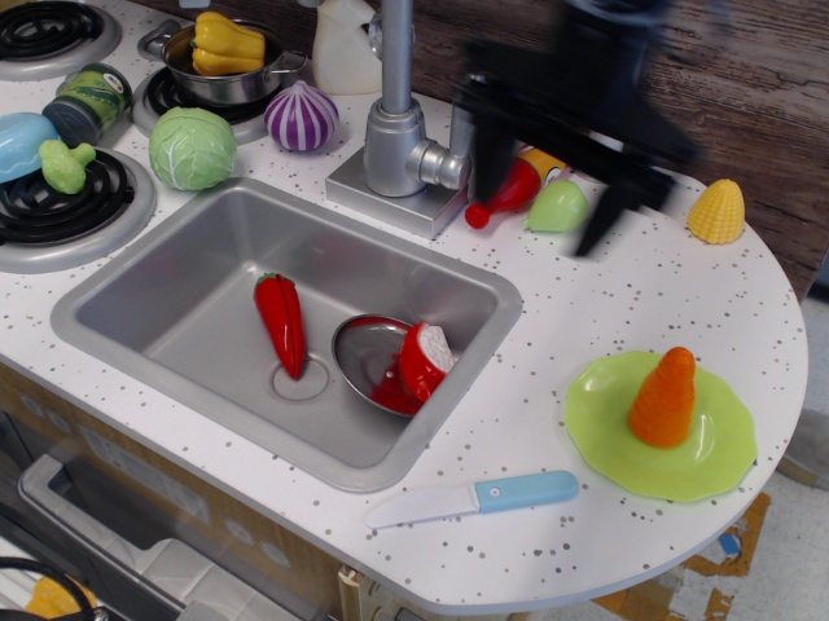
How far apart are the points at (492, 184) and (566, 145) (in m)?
0.049
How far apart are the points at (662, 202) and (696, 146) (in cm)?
2.5
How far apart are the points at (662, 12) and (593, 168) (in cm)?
6.9
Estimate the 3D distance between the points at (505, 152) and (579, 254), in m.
0.056
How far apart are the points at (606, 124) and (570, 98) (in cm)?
1.7
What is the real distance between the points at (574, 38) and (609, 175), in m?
0.056
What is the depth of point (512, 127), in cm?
32.9
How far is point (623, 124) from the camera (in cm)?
30.0
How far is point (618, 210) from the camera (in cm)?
31.3
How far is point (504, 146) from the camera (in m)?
0.345
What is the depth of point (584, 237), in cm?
33.3
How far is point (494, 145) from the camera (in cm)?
33.1
